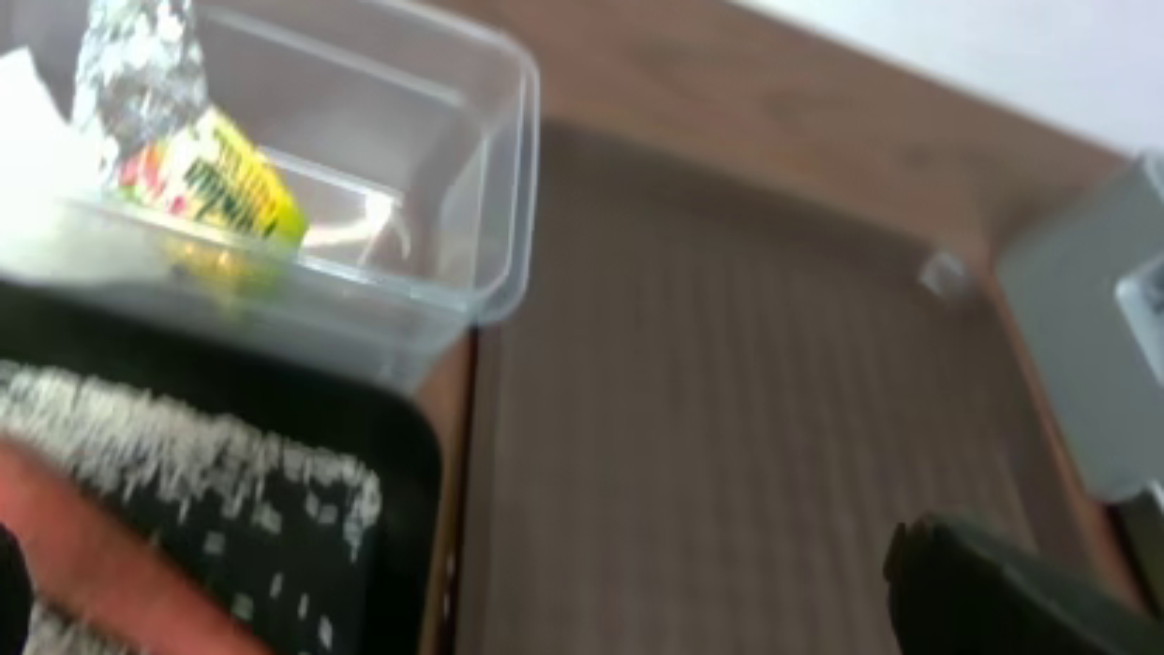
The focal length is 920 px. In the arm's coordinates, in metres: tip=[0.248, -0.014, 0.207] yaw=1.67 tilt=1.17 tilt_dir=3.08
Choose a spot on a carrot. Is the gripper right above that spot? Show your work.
Carrot: at (102, 574)
Spot straight below the gripper: below the image
Gap right in the image ≈ -0.035 m
Gap up in the image ≈ 0.056 m
Image right, in the arm's axes = (cos(yaw), sin(yaw)) = (cos(1.67), sin(1.67)) = (-0.099, 0.995)
Image up, in the arm's axes = (-sin(yaw), cos(yaw)) = (-0.995, -0.099)
Move = gap right × image right + gap up × image up = -0.035 × (-0.099, 0.995) + 0.056 × (-0.995, -0.099) = (-0.052, -0.040) m
Target = tip + move = (0.248, -0.014) + (-0.052, -0.040) = (0.196, -0.054) m
Distance to move = √((-0.052)² + (-0.040)²) = 0.066 m
Lined up (within 0.02 m)? 0.066 ≥ 0.02, so no
